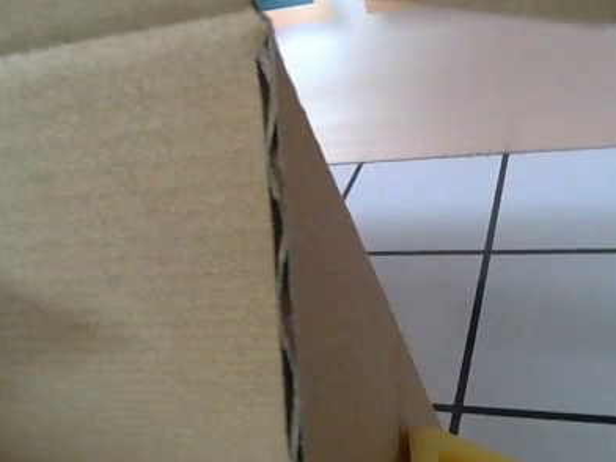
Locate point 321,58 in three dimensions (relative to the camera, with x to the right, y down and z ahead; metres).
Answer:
(0.009, -0.108, 0.395)

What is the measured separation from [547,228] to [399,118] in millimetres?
128

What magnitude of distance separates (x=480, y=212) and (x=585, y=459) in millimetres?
165

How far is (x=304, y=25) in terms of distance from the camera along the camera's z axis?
0.386 m

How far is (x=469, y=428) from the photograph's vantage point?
0.239 metres

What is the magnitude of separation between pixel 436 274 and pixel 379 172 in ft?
0.385

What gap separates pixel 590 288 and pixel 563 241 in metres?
0.038

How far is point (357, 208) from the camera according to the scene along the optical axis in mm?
389

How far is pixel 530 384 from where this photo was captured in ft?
0.806

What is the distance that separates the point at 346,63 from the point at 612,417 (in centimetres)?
25.9

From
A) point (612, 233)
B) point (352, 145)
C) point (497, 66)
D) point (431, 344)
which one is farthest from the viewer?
point (352, 145)

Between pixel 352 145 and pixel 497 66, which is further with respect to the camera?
pixel 352 145

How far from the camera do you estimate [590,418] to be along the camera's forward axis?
8.86 inches

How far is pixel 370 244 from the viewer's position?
13.95 inches

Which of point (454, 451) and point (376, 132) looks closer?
point (454, 451)

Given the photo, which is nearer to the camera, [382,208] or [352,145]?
[382,208]

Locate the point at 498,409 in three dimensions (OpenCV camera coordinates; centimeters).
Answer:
(7.7, 7.2, 24.1)

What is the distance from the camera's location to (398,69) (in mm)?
381

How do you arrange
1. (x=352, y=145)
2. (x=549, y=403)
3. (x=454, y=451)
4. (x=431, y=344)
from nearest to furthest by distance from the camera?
(x=454, y=451)
(x=549, y=403)
(x=431, y=344)
(x=352, y=145)

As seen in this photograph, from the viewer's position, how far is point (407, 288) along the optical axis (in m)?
0.315

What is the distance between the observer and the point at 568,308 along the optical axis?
0.272m

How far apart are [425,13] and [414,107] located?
0.061 m

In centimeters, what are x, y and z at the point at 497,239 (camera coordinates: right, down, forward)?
(10.2, 0.5, 32.5)
